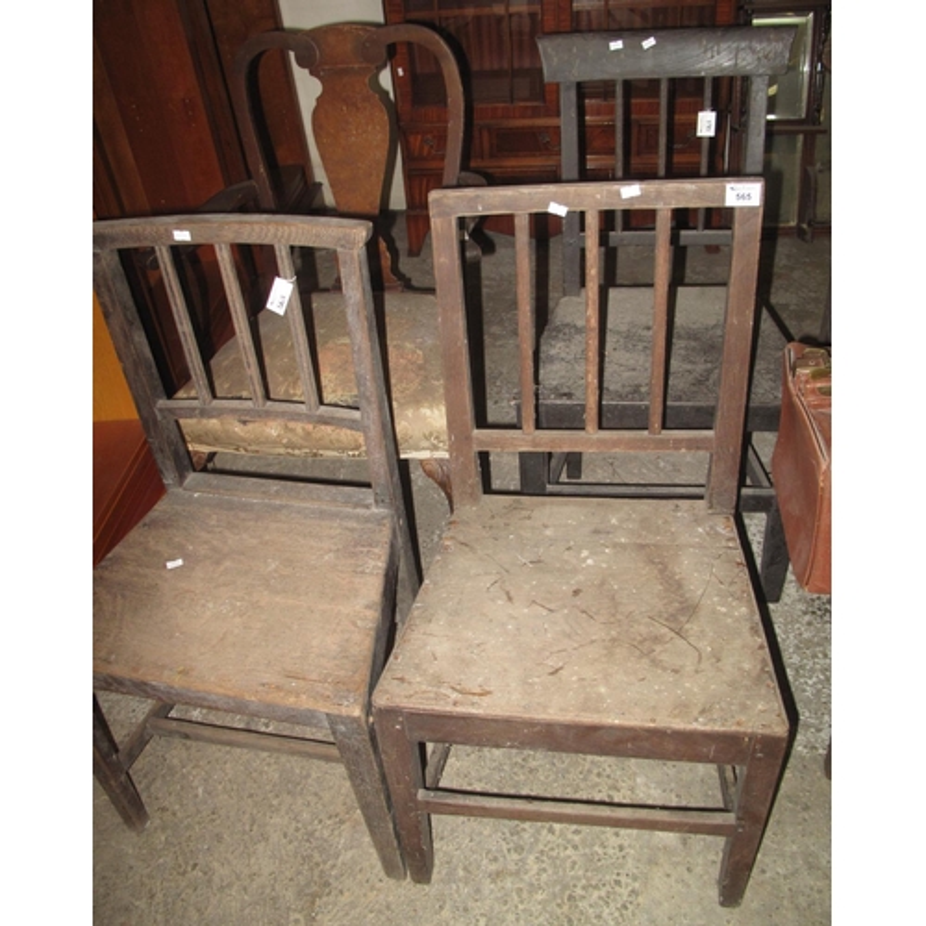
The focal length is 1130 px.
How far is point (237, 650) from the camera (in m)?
1.46
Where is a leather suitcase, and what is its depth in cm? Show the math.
Position in the image: (806, 463)
Opposite edges: (804, 345), (810, 591)
Size in the image = sqrt((810 - 804)^2 + (591 - 345)^2) = 246 px
Actual size: about 34.4 cm
Distance from the camera = focal length * actual size / size in the image = 1130 * 34.4 / 246 = 158.0 cm
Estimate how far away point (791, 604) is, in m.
2.00
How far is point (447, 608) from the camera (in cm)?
148.1
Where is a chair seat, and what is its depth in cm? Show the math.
Position in the image: (589, 619)
Opposite edges: (412, 615), (760, 626)
Size in the image = sqrt((760 - 412)^2 + (626 - 615)^2) = 348 px
Actual size: about 44.6 cm
Distance from the camera = focal length * actual size / size in the image = 1130 * 44.6 / 348 = 144.8 cm
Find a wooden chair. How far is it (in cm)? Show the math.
Position in the image: (589, 575)
Opposite edges: (584, 819), (600, 186)
Size in the image = sqrt((600 - 584)^2 + (819 - 186)^2) = 633 px
Actual size: about 80.8 cm
Distance from the camera = focal length * actual size / size in the image = 1130 * 80.8 / 633 = 144.2 cm
